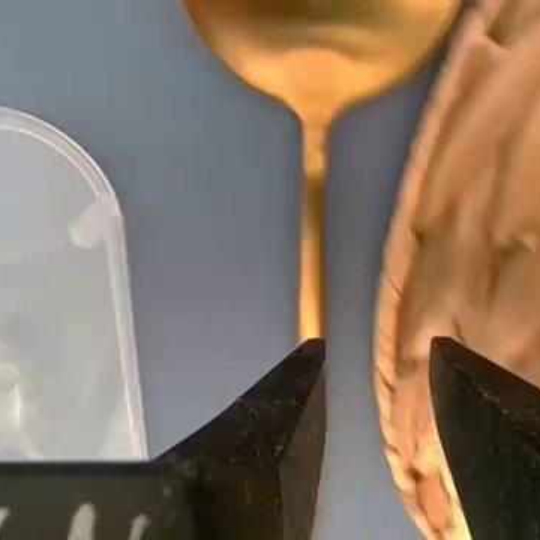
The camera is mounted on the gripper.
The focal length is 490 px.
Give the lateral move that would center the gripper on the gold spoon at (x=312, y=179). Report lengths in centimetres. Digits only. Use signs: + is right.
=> -1.5
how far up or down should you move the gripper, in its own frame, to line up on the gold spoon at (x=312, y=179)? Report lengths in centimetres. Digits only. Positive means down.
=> -3.8
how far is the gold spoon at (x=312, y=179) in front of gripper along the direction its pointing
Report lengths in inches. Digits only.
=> 0.5
